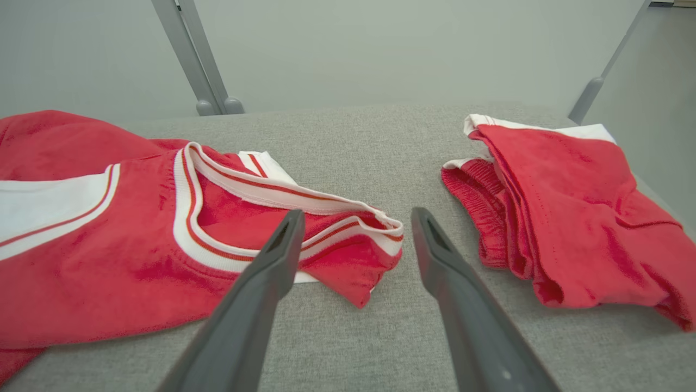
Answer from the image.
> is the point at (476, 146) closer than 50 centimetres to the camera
yes
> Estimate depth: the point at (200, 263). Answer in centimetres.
It's about 15.8 centimetres away.
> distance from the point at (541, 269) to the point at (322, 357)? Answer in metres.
It comes to 0.130 metres.
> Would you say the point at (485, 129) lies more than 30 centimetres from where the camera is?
no
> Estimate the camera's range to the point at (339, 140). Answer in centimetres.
I'd say 29.1 centimetres.
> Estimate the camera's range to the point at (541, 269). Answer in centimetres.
Estimated at 14.3 centimetres.
